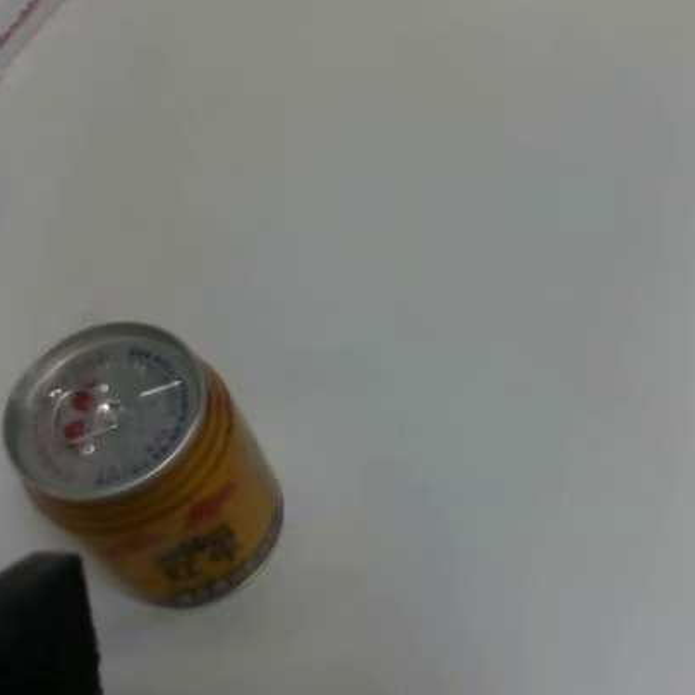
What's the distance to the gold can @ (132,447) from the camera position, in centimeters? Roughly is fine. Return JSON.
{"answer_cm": 29}
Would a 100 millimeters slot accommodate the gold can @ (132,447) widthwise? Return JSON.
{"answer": true}
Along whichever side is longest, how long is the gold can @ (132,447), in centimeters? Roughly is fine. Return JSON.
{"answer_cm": 10}
